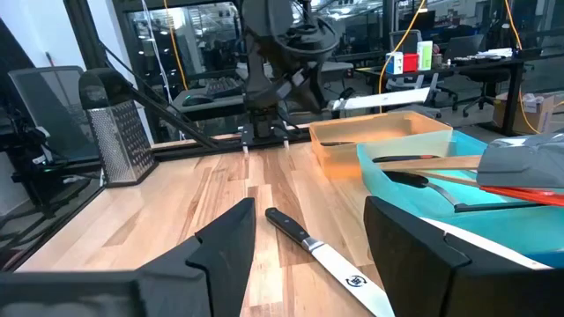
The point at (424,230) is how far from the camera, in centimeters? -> Maybe 8 cm.
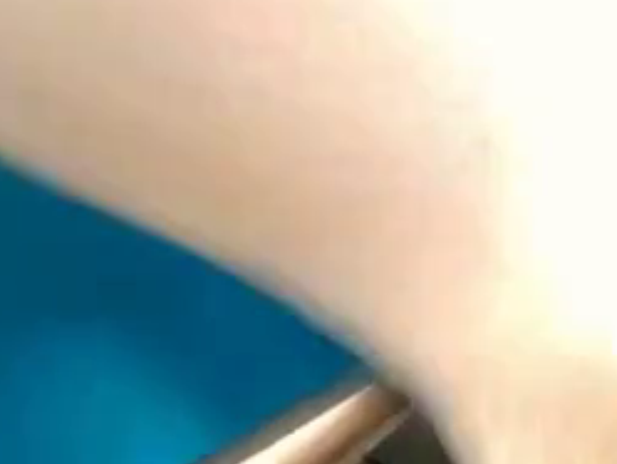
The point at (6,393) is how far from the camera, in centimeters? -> Maybe 15 cm.
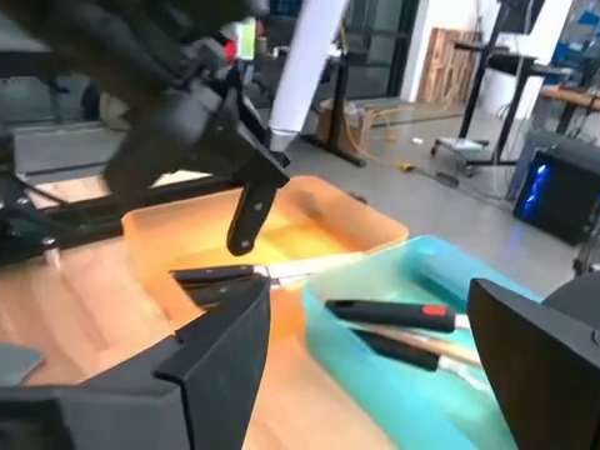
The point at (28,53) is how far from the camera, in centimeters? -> Maybe 83 cm.
